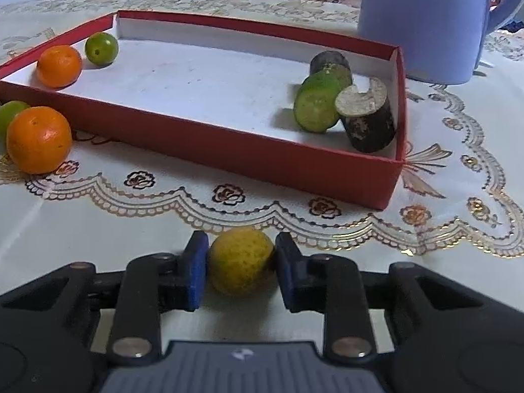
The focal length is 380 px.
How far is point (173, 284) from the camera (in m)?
0.092
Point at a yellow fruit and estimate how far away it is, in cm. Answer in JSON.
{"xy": [241, 260], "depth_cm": 12.6}
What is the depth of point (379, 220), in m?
0.191
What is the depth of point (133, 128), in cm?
22.4
